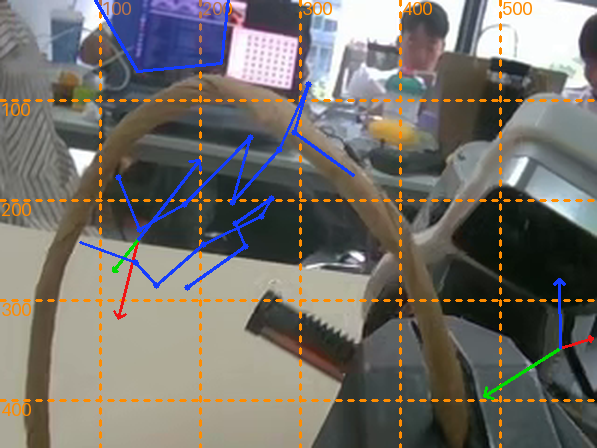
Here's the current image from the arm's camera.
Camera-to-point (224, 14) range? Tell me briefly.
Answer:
Maybe 132.2 centimeters.
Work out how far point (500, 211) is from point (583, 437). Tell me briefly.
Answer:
About 11.6 centimeters, straight-line.
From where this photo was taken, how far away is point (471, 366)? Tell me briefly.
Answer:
7.3 centimeters or so.
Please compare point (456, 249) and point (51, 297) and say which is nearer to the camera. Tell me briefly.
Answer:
point (51, 297)
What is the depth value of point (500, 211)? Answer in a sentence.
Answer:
It's about 17.8 centimeters away.
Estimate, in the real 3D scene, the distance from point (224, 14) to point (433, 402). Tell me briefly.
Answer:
Best guess: 131.8 centimeters.
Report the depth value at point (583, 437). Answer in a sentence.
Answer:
I'd say 6.6 centimeters.
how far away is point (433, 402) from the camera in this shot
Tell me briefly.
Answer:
6.7 centimeters, roughly.
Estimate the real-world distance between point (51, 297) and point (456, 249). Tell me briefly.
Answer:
Estimated: 10.3 centimeters.
